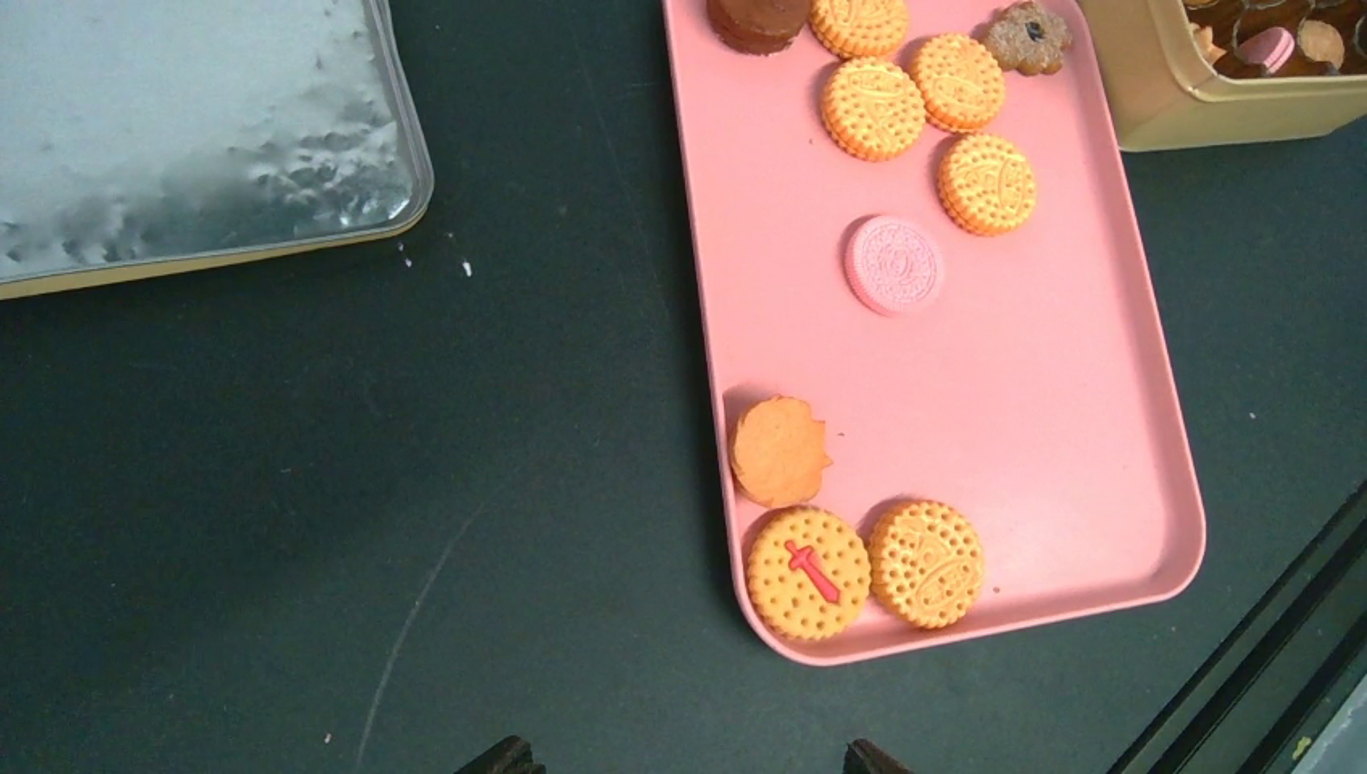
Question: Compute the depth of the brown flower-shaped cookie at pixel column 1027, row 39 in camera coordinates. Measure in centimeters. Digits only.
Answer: 34

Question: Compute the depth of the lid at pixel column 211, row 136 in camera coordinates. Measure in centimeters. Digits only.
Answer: 24

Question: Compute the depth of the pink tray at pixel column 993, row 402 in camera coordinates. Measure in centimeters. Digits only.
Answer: 30

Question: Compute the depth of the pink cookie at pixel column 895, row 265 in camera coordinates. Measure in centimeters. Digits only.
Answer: 30

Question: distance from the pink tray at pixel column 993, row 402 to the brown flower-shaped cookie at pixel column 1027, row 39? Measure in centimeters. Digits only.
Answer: 18

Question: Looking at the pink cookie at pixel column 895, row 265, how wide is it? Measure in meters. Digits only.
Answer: 0.04

